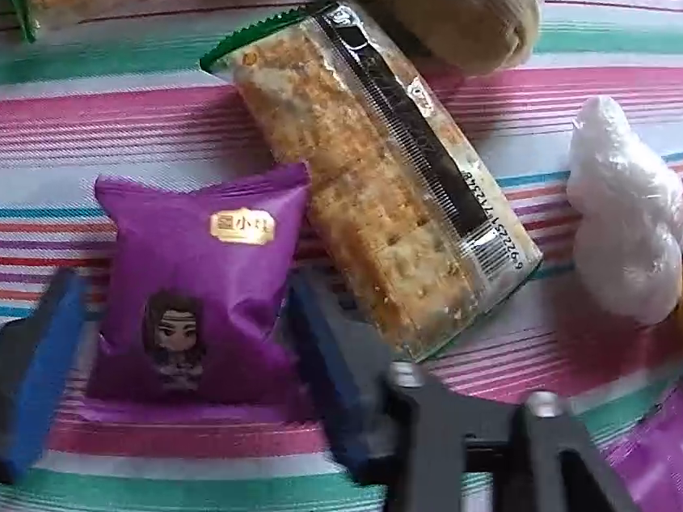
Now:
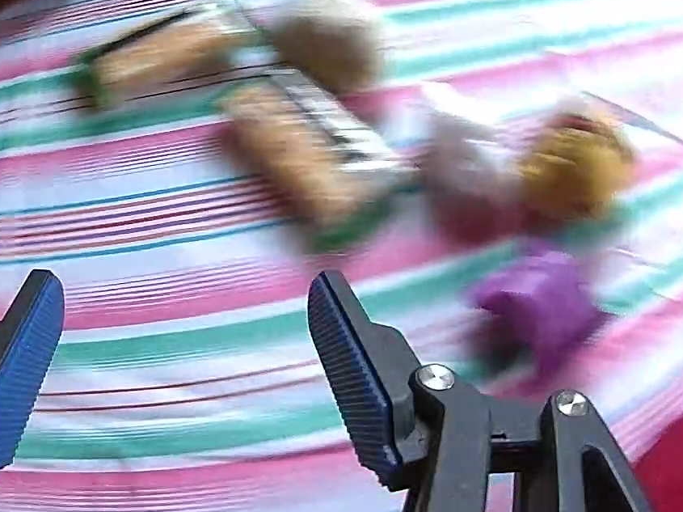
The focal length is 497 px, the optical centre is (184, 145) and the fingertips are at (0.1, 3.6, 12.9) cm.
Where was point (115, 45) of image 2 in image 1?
out of view
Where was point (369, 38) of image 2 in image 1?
out of view
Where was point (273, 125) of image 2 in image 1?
[315, 120]
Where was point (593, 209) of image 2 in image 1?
out of view
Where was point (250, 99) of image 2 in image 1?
[280, 54]
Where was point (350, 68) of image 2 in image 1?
[475, 30]
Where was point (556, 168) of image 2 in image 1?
out of view
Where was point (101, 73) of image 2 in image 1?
out of view
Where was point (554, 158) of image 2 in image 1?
out of view
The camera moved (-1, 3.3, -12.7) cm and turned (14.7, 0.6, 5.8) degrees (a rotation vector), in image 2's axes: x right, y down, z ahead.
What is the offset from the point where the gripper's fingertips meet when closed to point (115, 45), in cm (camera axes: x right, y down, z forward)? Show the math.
Match in image 1: out of view, so can't triangulate
Depth: about 30.6 cm
Right of the camera = (x - centre x) * depth / focal length = (115 - 184) * 30.6 / 497 = -4.2 cm
Down from the camera = (y - centre y) * depth / focal length = (45 - 145) * 30.6 / 497 = -6.2 cm
From the fingertips = (right, down, depth) - fingertips = (-4.2, -6.2, 30.6) - (0.1, 3.6, 12.9) = (-4.3, -9.8, 17.7) cm
Would closing now pinch that exact spot? no
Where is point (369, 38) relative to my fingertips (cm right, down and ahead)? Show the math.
Match in image 1: out of view, so can't triangulate
Depth: about 25.4 cm
Right of the camera: about 10.1 cm
Down from the camera: about -5.8 cm
From the fingertips = (right, down, depth) - fingertips = (10.1, -5.8, 25.4) - (0.1, 3.6, 12.9) = (10.0, -9.4, 12.5) cm
Would closing now pinch that exact spot? no
